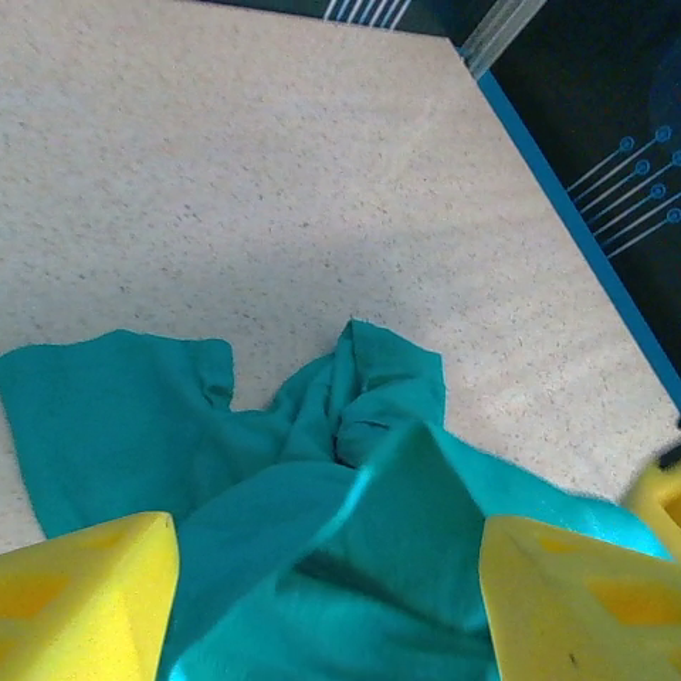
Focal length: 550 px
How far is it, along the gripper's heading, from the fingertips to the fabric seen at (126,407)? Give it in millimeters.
226 mm ahead.

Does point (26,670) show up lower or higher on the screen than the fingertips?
Point (26,670) is lower in the picture.

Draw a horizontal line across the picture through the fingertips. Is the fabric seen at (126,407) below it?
No.

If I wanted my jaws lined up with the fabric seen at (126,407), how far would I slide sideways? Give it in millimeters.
130 mm left, more or less.

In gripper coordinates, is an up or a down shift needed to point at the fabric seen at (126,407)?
Move down.

